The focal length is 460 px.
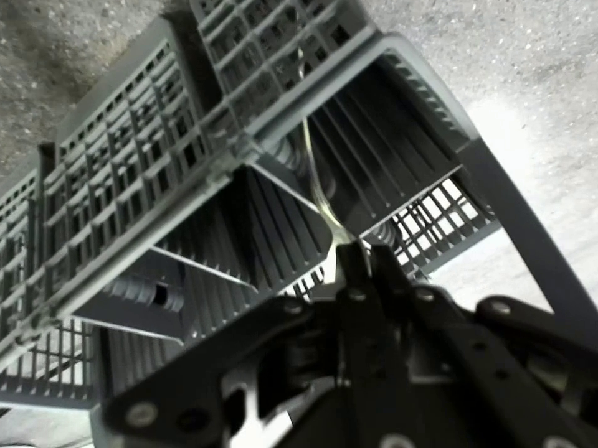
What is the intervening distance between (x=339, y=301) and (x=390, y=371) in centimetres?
3.7

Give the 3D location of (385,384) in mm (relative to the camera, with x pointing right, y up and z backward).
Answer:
(16, -30, -86)

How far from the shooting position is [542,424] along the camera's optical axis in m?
0.075

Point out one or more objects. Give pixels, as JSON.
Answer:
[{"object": "spoon", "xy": [322, 204]}]

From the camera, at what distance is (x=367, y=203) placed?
182mm

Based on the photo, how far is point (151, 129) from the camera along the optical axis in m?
0.171

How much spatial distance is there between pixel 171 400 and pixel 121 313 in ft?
0.395

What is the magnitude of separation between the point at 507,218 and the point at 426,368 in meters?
0.065

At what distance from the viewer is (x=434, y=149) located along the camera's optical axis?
17.6 cm

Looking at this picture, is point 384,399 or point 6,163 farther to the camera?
point 6,163

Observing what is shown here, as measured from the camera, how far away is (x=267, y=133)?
131 millimetres

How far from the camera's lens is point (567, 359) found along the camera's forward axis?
107 mm

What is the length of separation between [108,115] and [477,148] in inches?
5.92

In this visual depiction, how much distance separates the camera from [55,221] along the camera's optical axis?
0.191 meters

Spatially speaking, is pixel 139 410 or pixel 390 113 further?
pixel 390 113

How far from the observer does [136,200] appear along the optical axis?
16.1 cm

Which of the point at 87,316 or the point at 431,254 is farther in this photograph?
the point at 431,254

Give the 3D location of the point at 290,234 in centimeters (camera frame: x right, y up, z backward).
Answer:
(-0.4, -0.5, -20.8)
